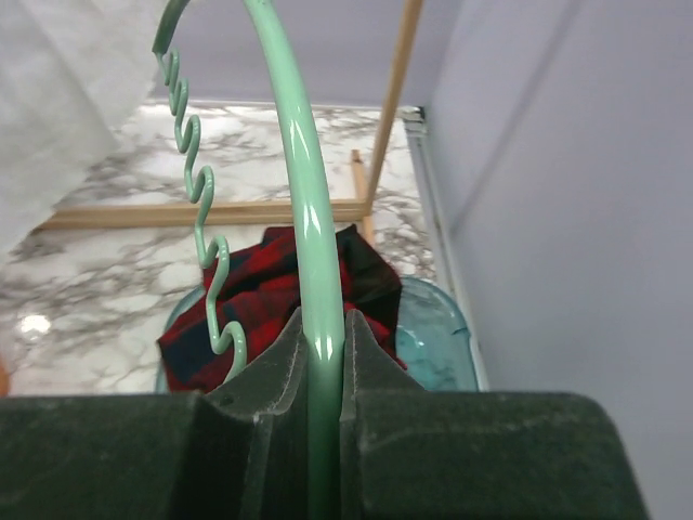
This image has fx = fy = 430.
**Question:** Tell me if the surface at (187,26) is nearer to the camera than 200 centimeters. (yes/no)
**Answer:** yes

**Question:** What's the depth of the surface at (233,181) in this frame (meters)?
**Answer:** 0.720 meters

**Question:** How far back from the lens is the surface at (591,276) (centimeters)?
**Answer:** 41.3 centimeters

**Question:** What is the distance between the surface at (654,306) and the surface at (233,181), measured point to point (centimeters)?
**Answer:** 60.9 centimeters

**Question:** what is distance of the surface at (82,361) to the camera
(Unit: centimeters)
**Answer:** 54.1 centimeters

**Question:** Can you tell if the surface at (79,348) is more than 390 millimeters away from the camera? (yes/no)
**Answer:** yes

